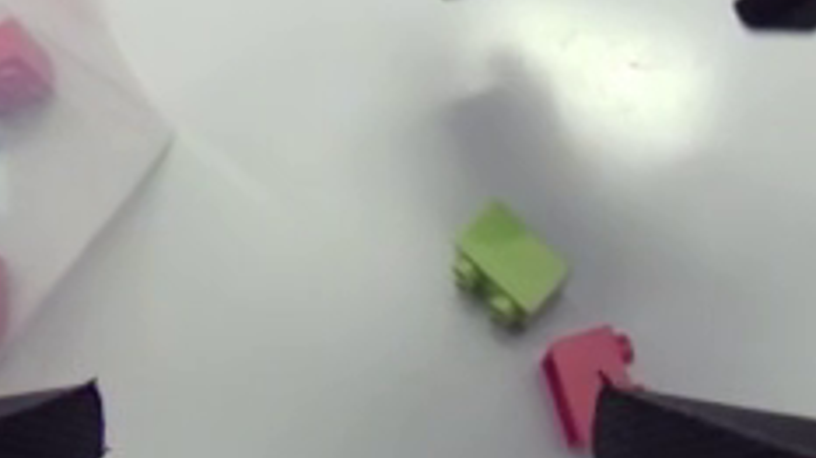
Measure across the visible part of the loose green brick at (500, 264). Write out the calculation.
True span ≈ 3.3 cm
Endpoints: (464, 230), (546, 307)
Span in the image = √((546 - 464)² + (307 - 230)²) = 112 px
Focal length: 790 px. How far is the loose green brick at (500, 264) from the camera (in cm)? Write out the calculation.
Depth = focal length × true span / span in the image = 790 × 3.3 / 112 = 23.3 cm
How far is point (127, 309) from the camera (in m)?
0.275
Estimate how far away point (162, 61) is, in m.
0.306
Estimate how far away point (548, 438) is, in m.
0.237
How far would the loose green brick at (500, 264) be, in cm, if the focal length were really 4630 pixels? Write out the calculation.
Depth = focal length × true span / span in the image = 4630 × 3.3 / 112 = 136.4 cm
